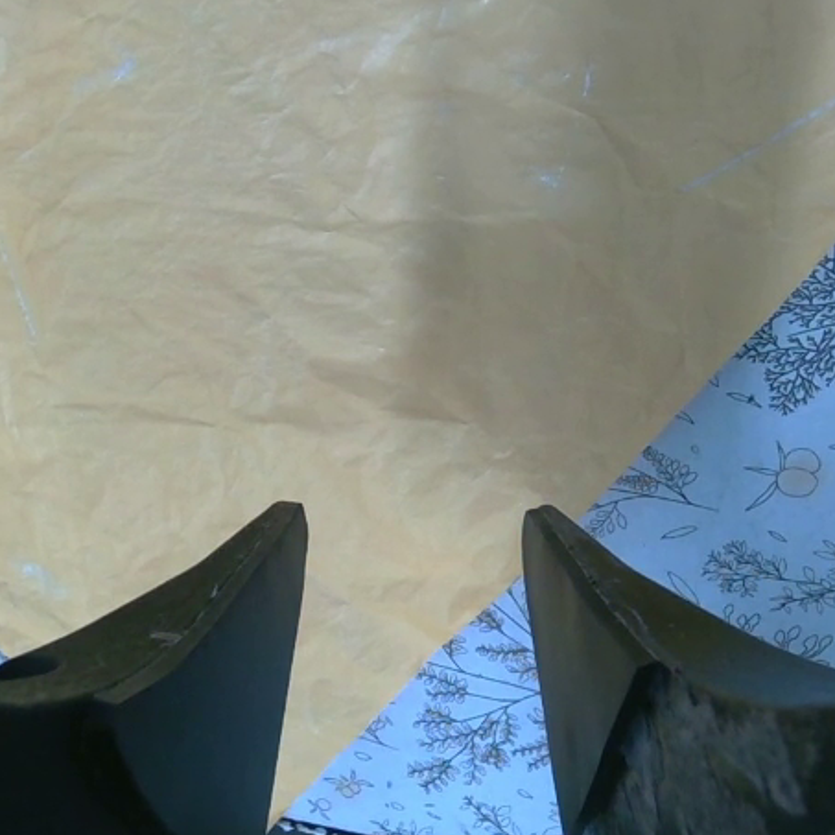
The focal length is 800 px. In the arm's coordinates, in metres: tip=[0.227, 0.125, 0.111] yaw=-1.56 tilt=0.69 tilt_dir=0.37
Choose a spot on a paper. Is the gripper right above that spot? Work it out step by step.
Paper: at (135, 251)
Spot straight below the gripper: (511, 401)
Gap right in the picture ≈ -0.130 m
Gap up in the picture ≈ 0.045 m
Picture right, in the arm's axes = (cos(yaw), sin(yaw)) = (cos(-1.56), sin(-1.56)) = (0.011, -1.000)
Picture up, in the arm's axes = (-sin(yaw), cos(yaw)) = (1.000, 0.011)
Move = gap right × picture right + gap up × picture up = -0.130 × (0.011, -1.000) + 0.045 × (1.000, 0.011) = (0.044, 0.130) m
Target = tip + move = (0.227, 0.125) + (0.044, 0.130) = (0.271, 0.255) m
Distance to move = √(0.044² + 0.130²) = 0.137 m
Lined up (within 0.02 m)? 0.137 ≥ 0.02, so no
